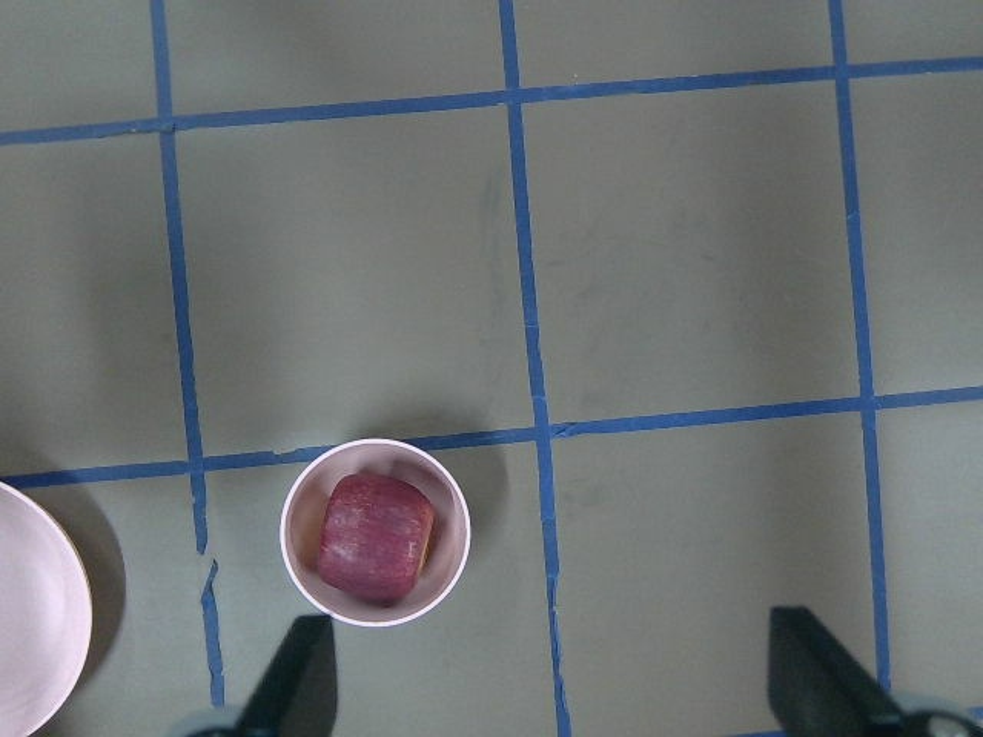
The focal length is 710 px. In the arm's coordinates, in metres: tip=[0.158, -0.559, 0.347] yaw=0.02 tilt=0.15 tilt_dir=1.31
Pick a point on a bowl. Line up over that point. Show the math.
Bowl: at (393, 459)
Going straight down, the gripper lands at: (496, 470)
Gap right in the image ≈ -0.070 m
Gap up in the image ≈ 0.011 m
Image right, in the arm's axes = (cos(yaw), sin(yaw)) = (cos(0.02), sin(0.02)) = (1.000, 0.020)
Image up, in the arm's axes = (-sin(yaw), cos(yaw)) = (-0.020, 1.000)
Move = gap right * image right + gap up * image up = -0.070 * (1.000, 0.020) + 0.011 * (-0.020, 1.000) = (-0.070, 0.010) m
Goal = tip + move = (0.158, -0.559) + (-0.070, 0.010) = (0.088, -0.549) m
Distance to move = sqrt((-0.070)^2 + 0.010^2) = 0.071 m
Lined up already (within 0.02 m)? 0.071 >= 0.02, so no
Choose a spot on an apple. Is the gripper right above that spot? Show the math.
Apple: at (377, 528)
Going straight down, the gripper lands at: (496, 470)
Gap right in the image ≈ -0.078 m
Gap up in the image ≈ -0.029 m
Image right, in the arm's axes = (cos(yaw), sin(yaw)) = (cos(0.02), sin(0.02)) = (1.000, 0.020)
Image up, in the arm's axes = (-sin(yaw), cos(yaw)) = (-0.020, 1.000)
Move = gap right * image right + gap up * image up = -0.078 * (1.000, 0.020) + (-0.029) * (-0.020, 1.000) = (-0.077, -0.031) m
Goal = tip + move = (0.158, -0.559) + (-0.077, -0.031) = (0.081, -0.590) m
Distance to move = sqrt((-0.077)^2 + (-0.031)^2) = 0.083 m
Lined up (within 0.02 m)? 0.083 >= 0.02, so no
